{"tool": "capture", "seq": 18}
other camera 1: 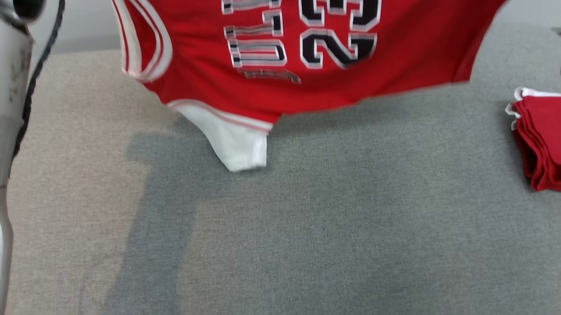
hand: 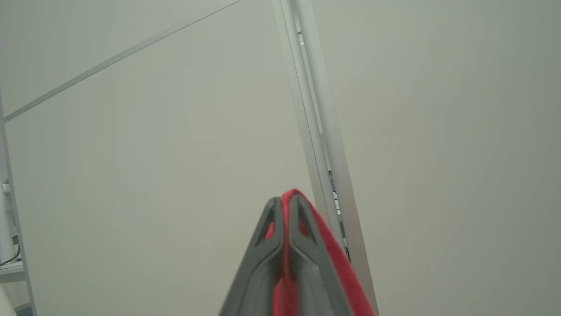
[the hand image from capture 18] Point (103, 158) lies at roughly 63.9 cm from the camera.
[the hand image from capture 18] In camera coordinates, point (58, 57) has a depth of 69.7 cm.
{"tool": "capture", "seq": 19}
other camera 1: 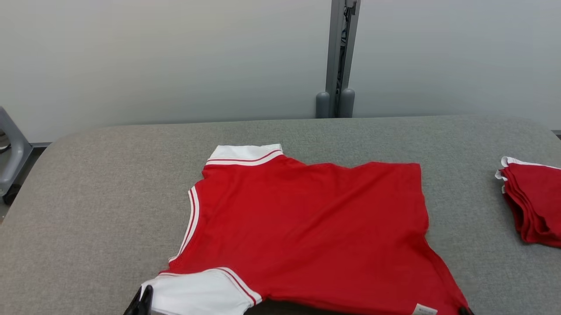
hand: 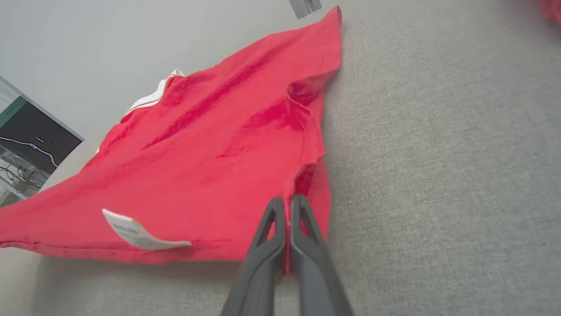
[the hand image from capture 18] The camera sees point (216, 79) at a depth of 55.0 cm.
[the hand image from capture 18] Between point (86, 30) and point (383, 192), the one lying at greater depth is point (86, 30).
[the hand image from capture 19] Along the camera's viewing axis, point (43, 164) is 175.9 cm out.
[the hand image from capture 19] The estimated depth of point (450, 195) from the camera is 14.8 cm.
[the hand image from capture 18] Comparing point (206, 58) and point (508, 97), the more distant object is point (206, 58).
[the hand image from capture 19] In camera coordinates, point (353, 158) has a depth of 19.7 cm.
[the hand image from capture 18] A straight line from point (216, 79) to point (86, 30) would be 38.8 cm long.
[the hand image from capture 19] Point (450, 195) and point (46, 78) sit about 120.6 cm from each other.
